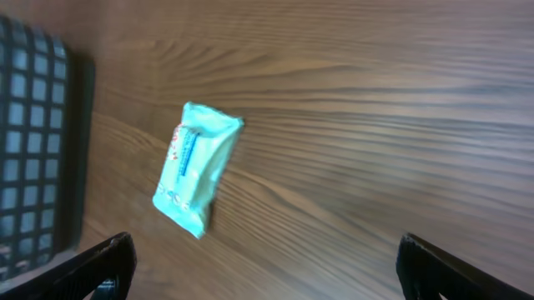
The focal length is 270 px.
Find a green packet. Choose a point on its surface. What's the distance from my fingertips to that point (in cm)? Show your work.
Where the fingertips would meet: at (264, 248), depth ≈ 9.5 cm
Green packet: at (206, 132), depth ≈ 27.7 cm
Forward = object depth - fingertip depth = 27.7 - 9.5 = 18.2 cm
Right of the fingertips ≈ -5.9 cm
Down from the fingertips ≈ -5.1 cm
Distance = sqrt(forward^2 + right^2 + down^2) = sqrt(18.2^2 + (-5.9)^2 + (-5.1)^2) = 19.8 cm
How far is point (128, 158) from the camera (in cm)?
38.1
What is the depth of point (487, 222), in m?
0.18
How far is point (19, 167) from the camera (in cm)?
35.0
